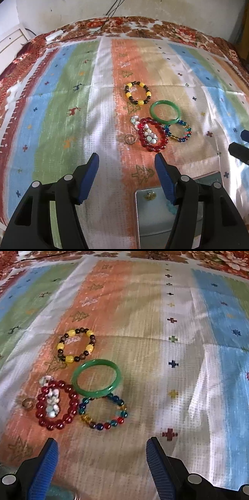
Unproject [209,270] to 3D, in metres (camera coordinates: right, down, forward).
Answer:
(0.313, -0.384, 0.569)

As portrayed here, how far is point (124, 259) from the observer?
0.60 m

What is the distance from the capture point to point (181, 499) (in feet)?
0.21

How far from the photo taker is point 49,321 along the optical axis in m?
0.39

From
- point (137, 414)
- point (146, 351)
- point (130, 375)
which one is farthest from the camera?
point (146, 351)

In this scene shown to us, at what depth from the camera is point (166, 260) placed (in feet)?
1.96

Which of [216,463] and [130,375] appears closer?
[216,463]

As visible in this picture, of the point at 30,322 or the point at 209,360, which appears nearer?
the point at 209,360

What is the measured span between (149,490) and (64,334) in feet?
0.98

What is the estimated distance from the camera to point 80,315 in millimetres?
392

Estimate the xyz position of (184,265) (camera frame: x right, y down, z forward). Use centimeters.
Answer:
(22.0, -38.9, 57.4)

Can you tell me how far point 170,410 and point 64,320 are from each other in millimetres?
287

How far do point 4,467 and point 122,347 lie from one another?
0.859ft

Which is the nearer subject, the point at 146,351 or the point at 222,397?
the point at 222,397

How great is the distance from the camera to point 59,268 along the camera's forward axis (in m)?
0.58

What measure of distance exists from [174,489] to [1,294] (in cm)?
70.3

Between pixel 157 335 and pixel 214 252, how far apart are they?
645 millimetres

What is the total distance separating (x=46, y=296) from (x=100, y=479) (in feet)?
1.51

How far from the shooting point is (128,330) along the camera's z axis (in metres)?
0.35

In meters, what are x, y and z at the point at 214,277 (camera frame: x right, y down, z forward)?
(0.303, -0.329, 0.528)

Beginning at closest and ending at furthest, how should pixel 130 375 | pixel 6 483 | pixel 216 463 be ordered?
pixel 6 483 < pixel 216 463 < pixel 130 375

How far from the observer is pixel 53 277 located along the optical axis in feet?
1.77

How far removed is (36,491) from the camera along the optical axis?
6.8 centimetres
